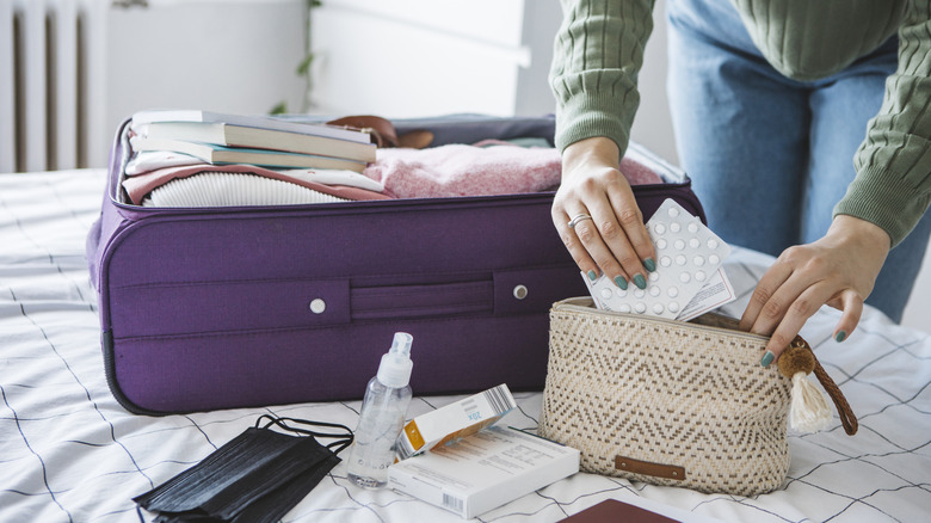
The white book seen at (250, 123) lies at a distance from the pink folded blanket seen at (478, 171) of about 0.8 ft.
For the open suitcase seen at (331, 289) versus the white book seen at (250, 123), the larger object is the open suitcase.
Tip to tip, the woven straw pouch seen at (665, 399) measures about 0.9 ft.
